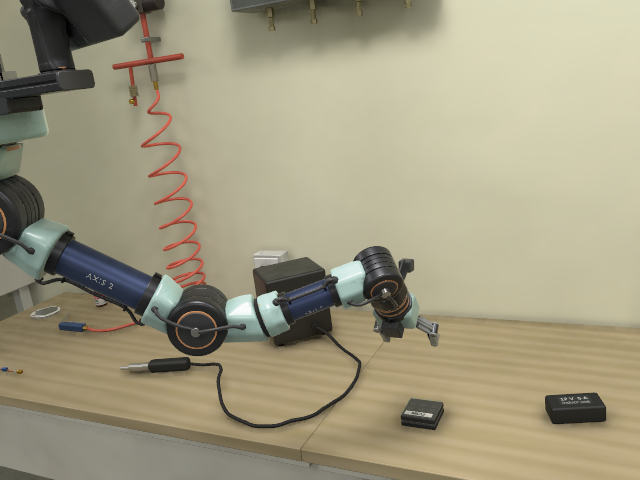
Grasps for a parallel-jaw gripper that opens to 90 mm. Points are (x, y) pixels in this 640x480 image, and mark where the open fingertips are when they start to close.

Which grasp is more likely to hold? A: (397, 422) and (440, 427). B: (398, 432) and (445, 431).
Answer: A

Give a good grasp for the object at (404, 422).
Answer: [[398, 423], [443, 421]]

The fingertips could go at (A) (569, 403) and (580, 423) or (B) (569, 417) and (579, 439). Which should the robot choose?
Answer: A

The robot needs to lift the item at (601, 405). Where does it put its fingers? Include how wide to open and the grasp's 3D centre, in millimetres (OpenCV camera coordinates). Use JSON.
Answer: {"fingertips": [[543, 404], [576, 424]], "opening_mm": 87, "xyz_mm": [464, 336, 1178]}

